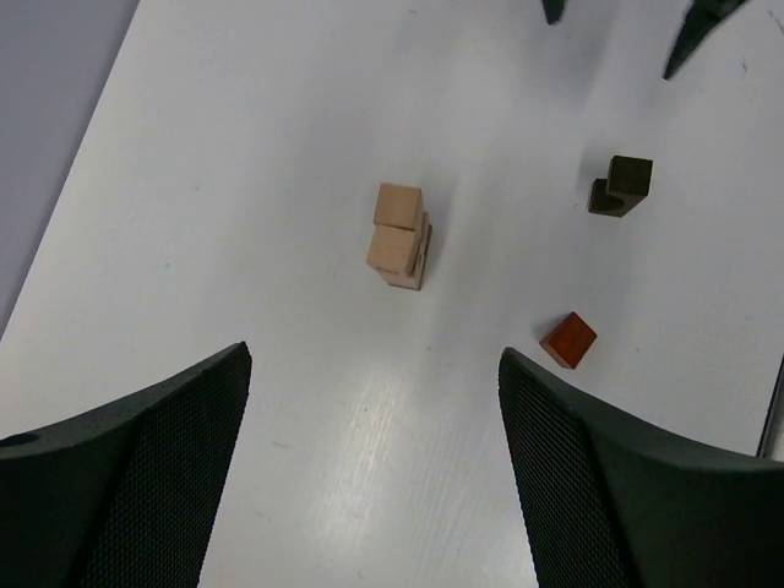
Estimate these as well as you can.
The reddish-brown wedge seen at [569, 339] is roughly 3 cm across.
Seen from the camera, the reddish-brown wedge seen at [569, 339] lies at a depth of 39 cm.
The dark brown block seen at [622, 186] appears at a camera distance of 37 cm.
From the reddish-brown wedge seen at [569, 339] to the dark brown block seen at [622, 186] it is 13 cm.
